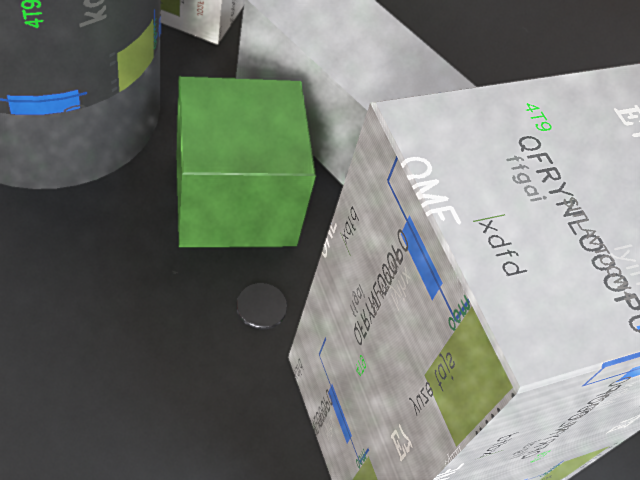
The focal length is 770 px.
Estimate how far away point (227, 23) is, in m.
0.345
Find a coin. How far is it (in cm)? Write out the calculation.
Pixel: (261, 306)
Edge pixels: (236, 306), (286, 306)
Size in pixels = 286 - 236 = 50 px
Real size: about 1.8 cm
Depth = focal length * real size / size in pixels = 770 * 1.8 / 50 = 27.7 cm
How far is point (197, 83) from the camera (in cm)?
26.8
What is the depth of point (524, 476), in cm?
21.2
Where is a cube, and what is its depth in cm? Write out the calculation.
Pixel: (242, 162)
Edge pixels: (246, 79), (246, 246)
Size in pixels = 246 - 79 = 167 px
Real size: about 6.0 cm
Depth = focal length * real size / size in pixels = 770 * 6.0 / 167 = 27.7 cm
